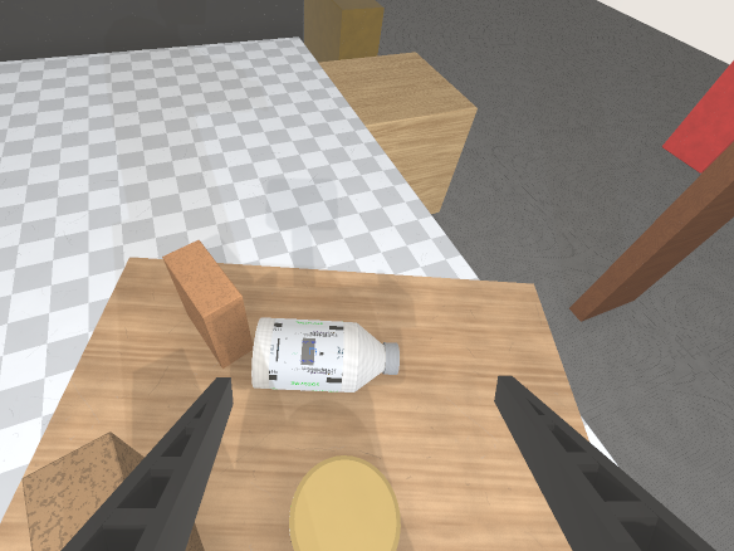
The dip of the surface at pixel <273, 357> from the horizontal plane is 33°.
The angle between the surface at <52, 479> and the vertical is 90°.
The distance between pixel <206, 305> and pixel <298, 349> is 9 centimetres.
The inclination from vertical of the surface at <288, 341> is 84°.
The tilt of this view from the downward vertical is 37°.
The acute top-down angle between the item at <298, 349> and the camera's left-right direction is 1°.
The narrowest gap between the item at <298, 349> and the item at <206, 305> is 1 centimetre.
